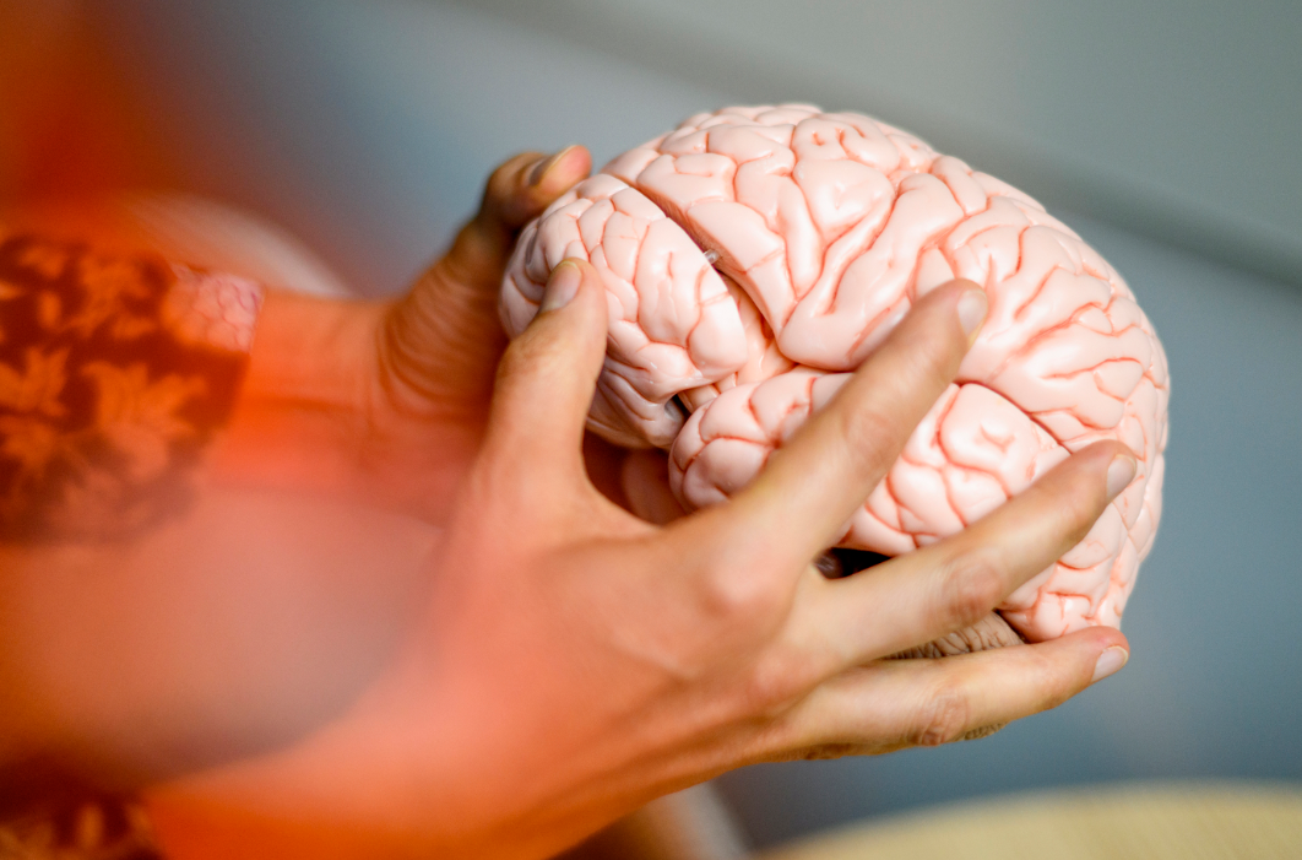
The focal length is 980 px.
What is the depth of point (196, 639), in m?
0.291
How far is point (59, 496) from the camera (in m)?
0.272
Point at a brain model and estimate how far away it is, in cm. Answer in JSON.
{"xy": [819, 298], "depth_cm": 21.8}
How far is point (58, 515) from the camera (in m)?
0.274
